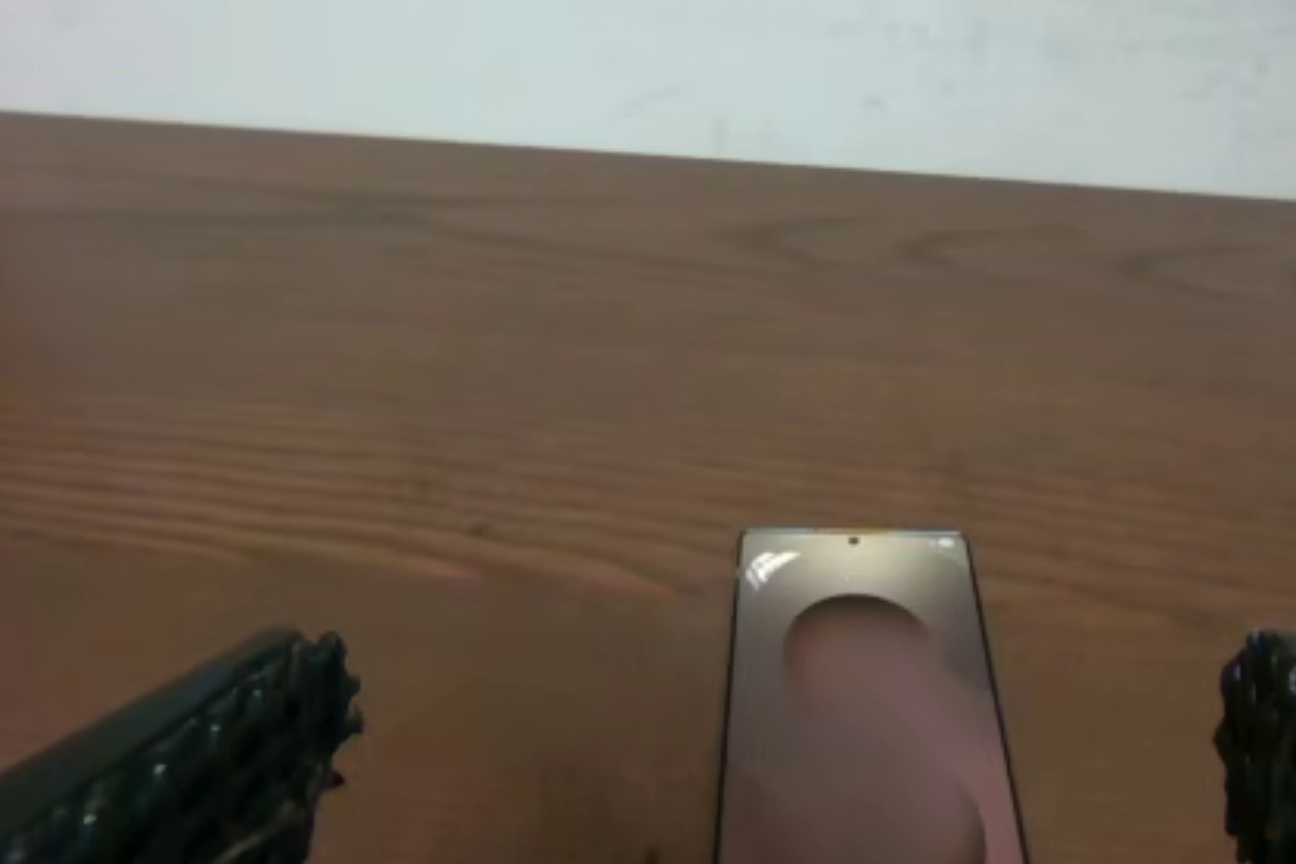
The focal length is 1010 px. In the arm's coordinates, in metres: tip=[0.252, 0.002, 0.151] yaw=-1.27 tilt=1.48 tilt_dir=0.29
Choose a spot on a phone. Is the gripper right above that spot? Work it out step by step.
Phone: pixel (859, 735)
Where the gripper would land: below the picture
Gap right in the picture: about 0.030 m
Gap up in the picture: about 0.114 m
Picture right, in the arm's axes = (cos(yaw), sin(yaw)) = (cos(-1.27), sin(-1.27)) = (0.296, -0.955)
Picture up, in the arm's axes = (-sin(yaw), cos(yaw)) = (0.955, 0.296)
Move = gap right * picture right + gap up * picture up = 0.030 * (0.296, -0.955) + 0.114 * (0.955, 0.296) = (0.118, 0.005) m
Target = tip + move = (0.252, 0.002) + (0.118, 0.005) = (0.370, 0.007) m
Distance to move = sqrt(0.118^2 + 0.005^2) = 0.118 m
Lined up (within 0.02 m)? 0.118 >= 0.02, so no
